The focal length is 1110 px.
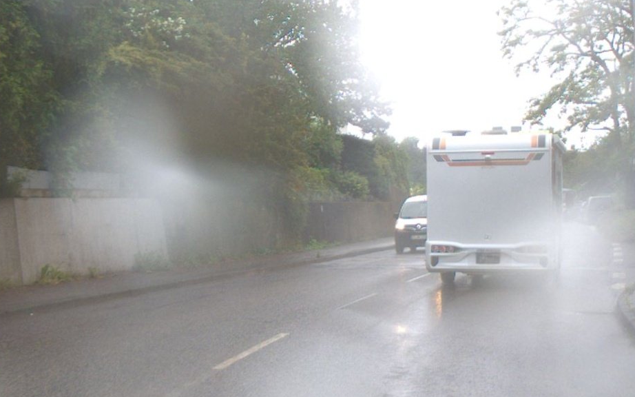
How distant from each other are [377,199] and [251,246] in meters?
19.1

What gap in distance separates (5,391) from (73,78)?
28.8ft

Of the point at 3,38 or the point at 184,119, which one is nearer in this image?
the point at 3,38

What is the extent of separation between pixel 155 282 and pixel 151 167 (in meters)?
6.21

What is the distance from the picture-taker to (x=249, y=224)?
103 feet

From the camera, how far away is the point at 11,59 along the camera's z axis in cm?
1554

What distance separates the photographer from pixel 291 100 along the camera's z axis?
33.8m

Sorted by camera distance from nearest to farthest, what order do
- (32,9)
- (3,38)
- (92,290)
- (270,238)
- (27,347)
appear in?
(27,347) < (3,38) < (32,9) < (92,290) < (270,238)

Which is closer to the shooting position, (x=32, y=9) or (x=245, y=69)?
(x=32, y=9)

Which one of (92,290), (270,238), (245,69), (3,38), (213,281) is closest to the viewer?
(3,38)

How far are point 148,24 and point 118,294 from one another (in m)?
10.4

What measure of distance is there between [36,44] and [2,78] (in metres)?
0.98

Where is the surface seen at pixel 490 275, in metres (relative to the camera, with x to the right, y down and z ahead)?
(2.97, 1.25, 19.01)

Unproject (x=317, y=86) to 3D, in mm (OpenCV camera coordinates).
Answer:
(11, -2929, 30512)

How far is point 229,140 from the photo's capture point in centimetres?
2901

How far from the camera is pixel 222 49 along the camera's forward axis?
97.8 ft

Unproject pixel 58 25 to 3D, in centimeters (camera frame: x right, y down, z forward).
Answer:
(-435, -276, 1871)

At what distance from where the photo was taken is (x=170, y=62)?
2599cm

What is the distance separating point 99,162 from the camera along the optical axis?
23.1 m

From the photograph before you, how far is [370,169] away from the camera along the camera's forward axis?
168 feet

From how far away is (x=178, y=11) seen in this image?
28.3 meters

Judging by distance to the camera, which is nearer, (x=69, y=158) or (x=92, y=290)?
(x=92, y=290)

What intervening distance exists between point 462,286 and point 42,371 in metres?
10.3
